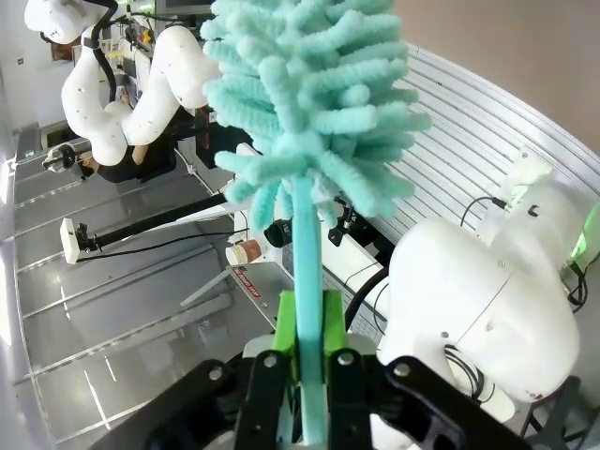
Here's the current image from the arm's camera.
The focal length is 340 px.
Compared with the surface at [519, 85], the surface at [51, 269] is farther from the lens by 2434 millimeters.
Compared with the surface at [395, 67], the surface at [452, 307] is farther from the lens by 216 millimeters.
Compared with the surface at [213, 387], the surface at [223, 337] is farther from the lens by 2941 millimeters.
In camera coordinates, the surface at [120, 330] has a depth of 2680 millimeters.
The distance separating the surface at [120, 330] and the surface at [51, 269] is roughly 1074 millimeters.
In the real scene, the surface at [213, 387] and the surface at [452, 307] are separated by 286 millimeters, point to point.
